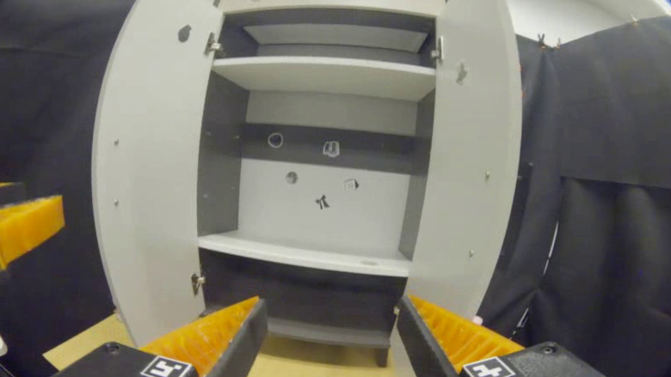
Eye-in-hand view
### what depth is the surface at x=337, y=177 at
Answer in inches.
It's about 30.4 in away.

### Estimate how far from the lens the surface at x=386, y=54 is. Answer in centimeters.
Depth: 71.8 cm.

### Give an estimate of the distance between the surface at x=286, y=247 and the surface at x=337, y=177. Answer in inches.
That's roughly 11.2 in.

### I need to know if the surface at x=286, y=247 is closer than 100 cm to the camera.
yes

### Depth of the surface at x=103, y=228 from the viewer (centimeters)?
Its depth is about 26.5 cm.

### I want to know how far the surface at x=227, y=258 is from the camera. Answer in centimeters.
I'd estimate 68.8 cm.

